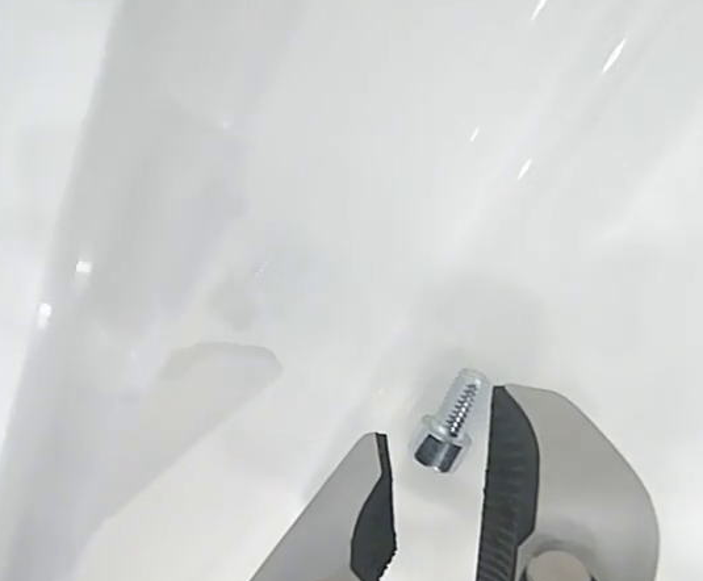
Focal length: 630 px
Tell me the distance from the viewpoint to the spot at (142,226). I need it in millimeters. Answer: 155 millimeters
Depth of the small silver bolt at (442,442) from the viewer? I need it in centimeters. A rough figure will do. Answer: 14 centimeters
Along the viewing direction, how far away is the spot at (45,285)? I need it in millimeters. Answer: 172 millimeters
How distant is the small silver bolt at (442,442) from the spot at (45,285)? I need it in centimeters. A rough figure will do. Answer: 11 centimeters
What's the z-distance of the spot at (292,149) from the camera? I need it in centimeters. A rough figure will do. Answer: 13 centimeters
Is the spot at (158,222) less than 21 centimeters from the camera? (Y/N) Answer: Y
